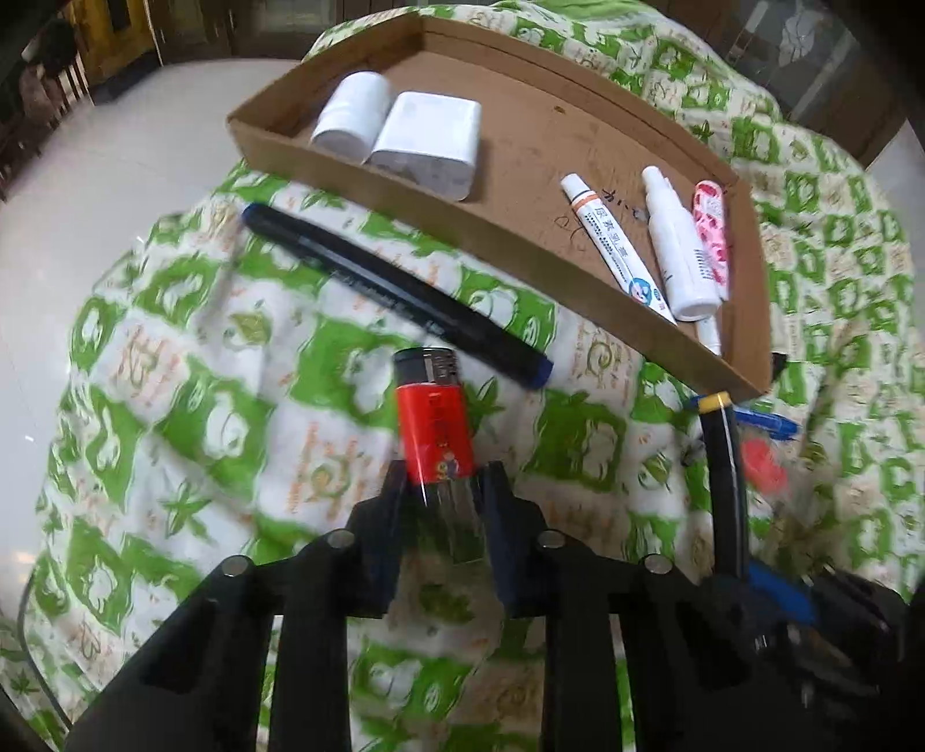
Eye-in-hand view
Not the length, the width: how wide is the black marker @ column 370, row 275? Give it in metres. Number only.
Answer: 0.015
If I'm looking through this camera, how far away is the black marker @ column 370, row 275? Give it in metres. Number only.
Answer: 0.132
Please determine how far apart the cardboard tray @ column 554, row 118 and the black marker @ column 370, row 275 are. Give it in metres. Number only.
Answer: 0.190
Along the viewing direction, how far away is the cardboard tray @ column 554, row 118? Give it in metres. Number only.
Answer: 0.195
